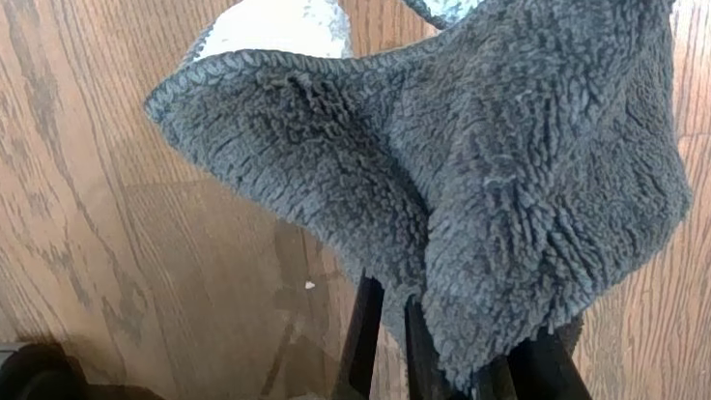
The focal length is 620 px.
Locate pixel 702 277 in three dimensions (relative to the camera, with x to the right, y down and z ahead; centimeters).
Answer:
(28.0, 6.2, 48.4)

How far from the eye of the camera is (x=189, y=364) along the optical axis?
539 mm

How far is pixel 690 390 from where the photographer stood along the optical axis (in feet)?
1.714

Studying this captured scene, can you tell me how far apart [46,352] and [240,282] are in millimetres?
169

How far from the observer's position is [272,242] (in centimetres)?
49.2

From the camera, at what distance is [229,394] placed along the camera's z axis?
0.549m

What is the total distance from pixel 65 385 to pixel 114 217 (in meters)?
0.155

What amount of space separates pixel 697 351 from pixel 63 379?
0.537 meters

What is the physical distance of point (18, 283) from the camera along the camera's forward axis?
1.711 feet

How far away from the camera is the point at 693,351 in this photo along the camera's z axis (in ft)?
1.668

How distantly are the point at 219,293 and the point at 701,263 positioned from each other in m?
0.388

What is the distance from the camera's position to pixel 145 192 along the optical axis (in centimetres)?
48.4

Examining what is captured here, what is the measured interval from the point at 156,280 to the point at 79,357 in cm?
11.0

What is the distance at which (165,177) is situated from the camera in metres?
0.479

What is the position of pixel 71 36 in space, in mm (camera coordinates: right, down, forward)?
(-196, -113, 446)

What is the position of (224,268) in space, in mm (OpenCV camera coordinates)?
(-104, 54, 503)

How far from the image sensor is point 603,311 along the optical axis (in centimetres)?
49.9
